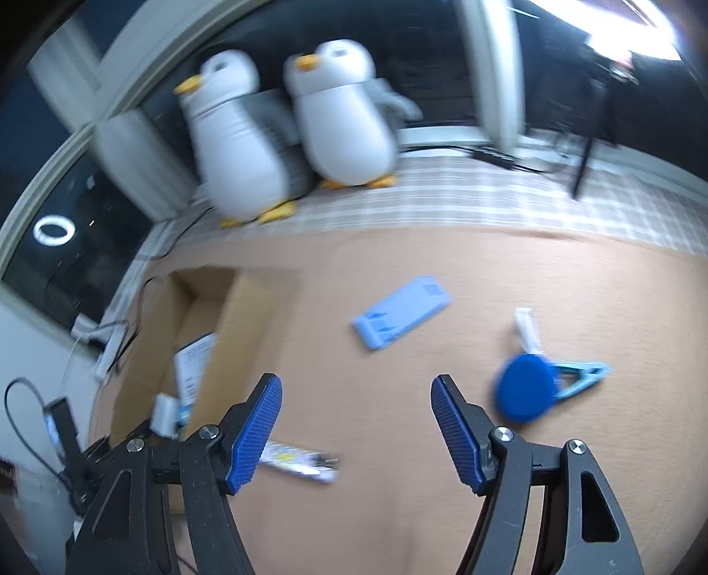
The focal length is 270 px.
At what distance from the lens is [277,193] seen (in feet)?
1.191

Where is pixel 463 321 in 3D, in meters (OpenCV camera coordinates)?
(0.095, 0.013, 0.226)

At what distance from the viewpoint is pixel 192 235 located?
472mm

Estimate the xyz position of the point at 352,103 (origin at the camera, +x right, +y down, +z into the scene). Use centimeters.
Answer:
(-0.4, -22.8, 24.4)

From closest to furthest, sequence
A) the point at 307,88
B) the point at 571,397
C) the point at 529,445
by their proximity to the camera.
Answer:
the point at 529,445, the point at 571,397, the point at 307,88

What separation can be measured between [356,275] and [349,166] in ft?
0.489

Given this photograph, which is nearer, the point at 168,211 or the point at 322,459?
the point at 322,459

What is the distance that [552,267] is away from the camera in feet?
0.711

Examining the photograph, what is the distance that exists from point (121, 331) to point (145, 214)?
31.7 centimetres

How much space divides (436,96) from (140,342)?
54.2cm

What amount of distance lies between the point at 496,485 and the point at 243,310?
0.817 feet

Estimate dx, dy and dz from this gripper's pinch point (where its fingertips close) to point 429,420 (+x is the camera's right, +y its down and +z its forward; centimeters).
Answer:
(5.8, 5.4, 6.9)

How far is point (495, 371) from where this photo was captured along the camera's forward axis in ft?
0.649

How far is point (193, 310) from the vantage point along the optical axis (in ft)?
1.131

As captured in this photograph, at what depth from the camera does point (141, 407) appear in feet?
0.893

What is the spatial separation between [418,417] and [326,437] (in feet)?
0.265

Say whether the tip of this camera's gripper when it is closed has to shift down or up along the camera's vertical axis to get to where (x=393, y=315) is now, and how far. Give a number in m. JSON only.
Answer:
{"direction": "up", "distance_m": 0.029}

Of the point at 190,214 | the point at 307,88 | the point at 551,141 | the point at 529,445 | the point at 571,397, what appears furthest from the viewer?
the point at 190,214

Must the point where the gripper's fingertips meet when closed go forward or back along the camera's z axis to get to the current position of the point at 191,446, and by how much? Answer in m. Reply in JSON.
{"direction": "back", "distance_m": 0.066}

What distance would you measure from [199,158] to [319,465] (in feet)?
1.450

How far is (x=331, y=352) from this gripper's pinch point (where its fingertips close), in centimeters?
12.7

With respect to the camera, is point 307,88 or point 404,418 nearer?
point 404,418

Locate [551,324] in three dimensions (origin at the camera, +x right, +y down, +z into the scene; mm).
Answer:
(173, 15, 195)

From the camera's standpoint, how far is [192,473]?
2.10 inches

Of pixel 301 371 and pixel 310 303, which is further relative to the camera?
pixel 310 303

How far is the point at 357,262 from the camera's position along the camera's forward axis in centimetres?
29.3

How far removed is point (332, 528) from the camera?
0.175 metres
